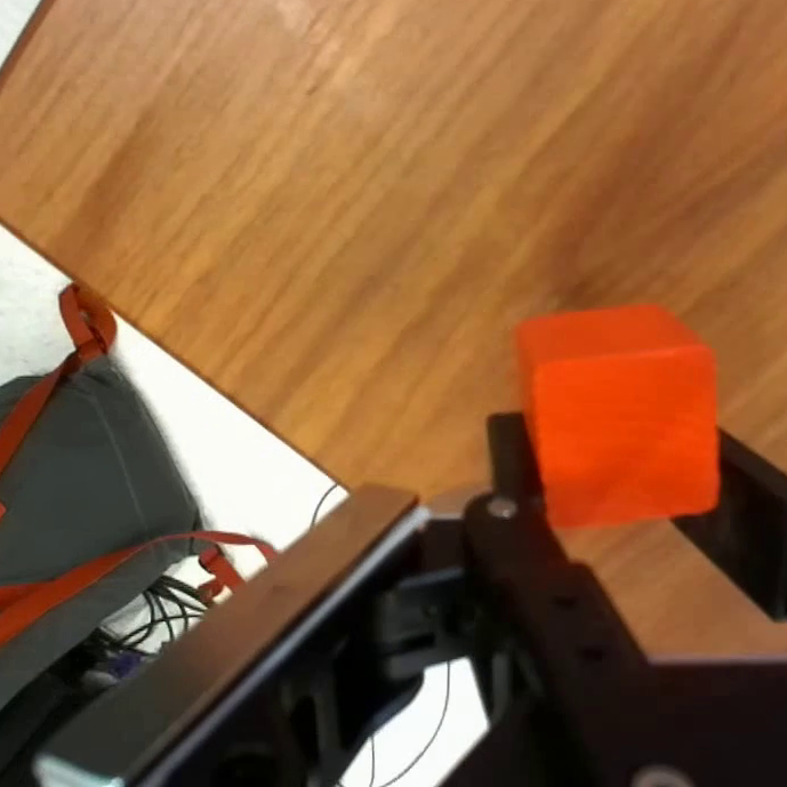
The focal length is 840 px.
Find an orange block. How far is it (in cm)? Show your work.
Pixel: (618, 368)
Edges: (527, 425), (716, 403)
Size in pixels = √((716 − 527)² + (425 − 403)²) = 190 px
True size ≈ 3.2 cm
Distance from the camera = focal length × true size ÷ size in pixels = 840 × 3.2 ÷ 190 = 14.1 cm
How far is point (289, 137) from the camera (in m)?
0.18
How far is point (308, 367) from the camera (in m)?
0.20
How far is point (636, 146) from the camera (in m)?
0.18
